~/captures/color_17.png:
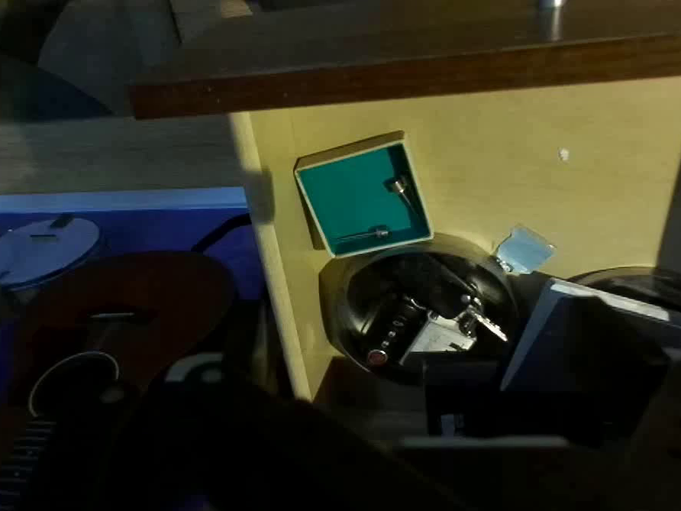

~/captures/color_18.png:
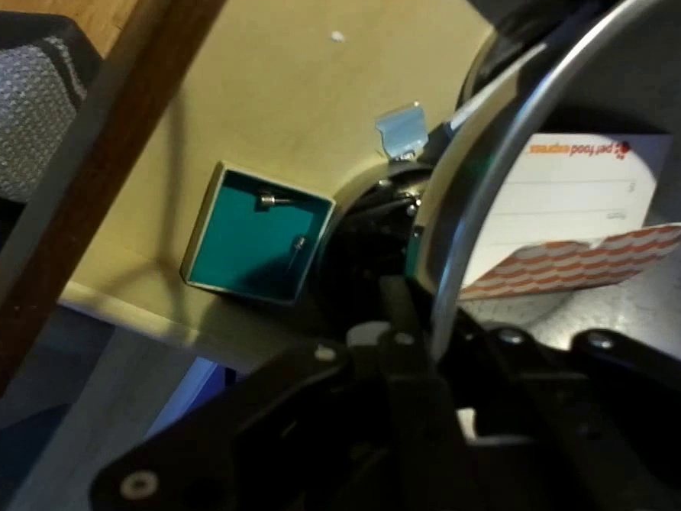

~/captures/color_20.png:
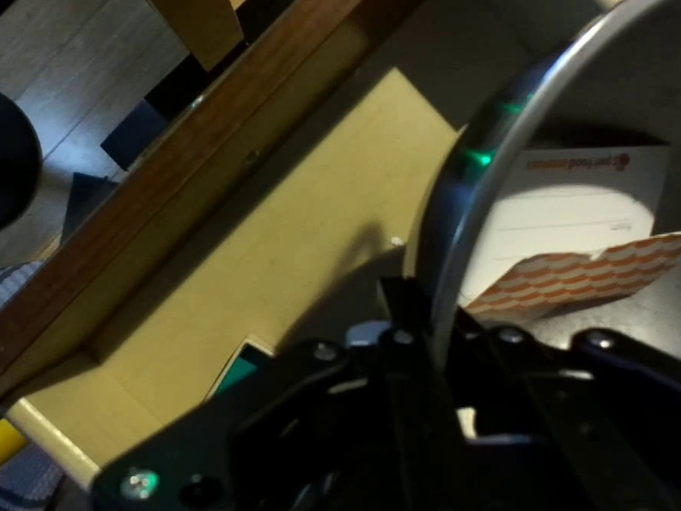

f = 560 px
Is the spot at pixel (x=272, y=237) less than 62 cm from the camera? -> Yes.
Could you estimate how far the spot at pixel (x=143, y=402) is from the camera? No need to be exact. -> It's roughly 31 cm from the lens.
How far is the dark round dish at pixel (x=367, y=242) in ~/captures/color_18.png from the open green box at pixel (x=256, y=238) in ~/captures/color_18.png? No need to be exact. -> 7 cm or so.
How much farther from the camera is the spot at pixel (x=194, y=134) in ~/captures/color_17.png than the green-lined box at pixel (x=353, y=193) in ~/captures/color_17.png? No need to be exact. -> Approximately 124 cm.
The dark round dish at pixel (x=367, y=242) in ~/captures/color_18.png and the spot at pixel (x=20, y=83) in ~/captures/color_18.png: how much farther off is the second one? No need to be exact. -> Approximately 69 cm.
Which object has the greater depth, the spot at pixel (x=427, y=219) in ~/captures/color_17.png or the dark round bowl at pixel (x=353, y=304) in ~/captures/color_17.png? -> I'd go with the dark round bowl at pixel (x=353, y=304) in ~/captures/color_17.png.
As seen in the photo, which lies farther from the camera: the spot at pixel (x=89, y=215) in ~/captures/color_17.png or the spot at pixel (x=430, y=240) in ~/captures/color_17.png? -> The spot at pixel (x=89, y=215) in ~/captures/color_17.png, I'd say.
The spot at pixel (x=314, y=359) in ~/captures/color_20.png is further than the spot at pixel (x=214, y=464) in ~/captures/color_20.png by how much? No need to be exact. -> The spot at pixel (x=314, y=359) in ~/captures/color_20.png is 3 cm farther back.
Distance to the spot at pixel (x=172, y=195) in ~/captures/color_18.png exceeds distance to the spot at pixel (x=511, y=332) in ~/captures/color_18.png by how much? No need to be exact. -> That's about 18 cm.
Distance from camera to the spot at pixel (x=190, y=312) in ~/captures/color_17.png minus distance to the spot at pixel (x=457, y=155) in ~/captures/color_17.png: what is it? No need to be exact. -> Roughly 53 cm.
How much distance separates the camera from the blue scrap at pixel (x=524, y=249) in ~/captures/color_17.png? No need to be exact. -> That's 38 cm.
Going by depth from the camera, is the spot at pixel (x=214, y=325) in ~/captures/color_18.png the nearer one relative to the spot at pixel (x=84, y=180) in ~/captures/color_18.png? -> No.
